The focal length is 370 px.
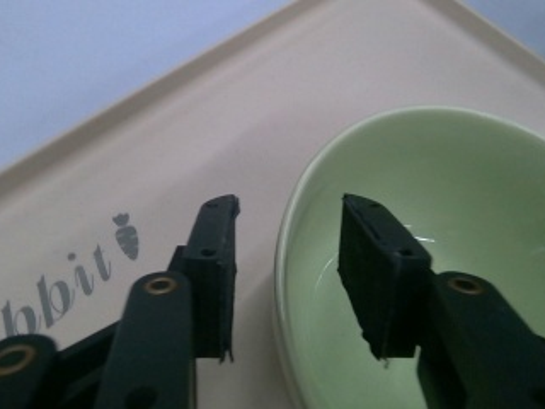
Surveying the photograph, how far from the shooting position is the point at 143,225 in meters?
0.149

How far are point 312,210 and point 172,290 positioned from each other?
0.056 m

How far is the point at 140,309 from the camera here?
0.063 metres

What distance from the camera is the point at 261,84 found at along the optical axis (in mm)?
195

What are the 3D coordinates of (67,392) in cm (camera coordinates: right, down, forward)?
(-3.4, 3.1, 5.9)

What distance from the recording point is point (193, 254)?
0.075 m

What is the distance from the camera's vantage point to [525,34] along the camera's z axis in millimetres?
267

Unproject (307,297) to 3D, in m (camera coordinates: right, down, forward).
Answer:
(0.013, 0.036, 0.143)

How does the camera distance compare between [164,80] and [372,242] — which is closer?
[372,242]

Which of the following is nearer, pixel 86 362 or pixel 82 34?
pixel 86 362

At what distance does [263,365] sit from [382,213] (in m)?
0.080

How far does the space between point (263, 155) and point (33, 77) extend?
116 millimetres

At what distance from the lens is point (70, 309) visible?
130mm

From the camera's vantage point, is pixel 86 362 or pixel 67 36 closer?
pixel 86 362

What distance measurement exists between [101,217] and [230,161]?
0.061 m

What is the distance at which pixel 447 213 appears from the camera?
152 millimetres

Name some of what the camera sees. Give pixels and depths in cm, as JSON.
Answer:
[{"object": "tray", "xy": [101, 171], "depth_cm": 15.4}, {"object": "bowl", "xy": [467, 256], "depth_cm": 15.3}]

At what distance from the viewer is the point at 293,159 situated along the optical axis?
179 millimetres
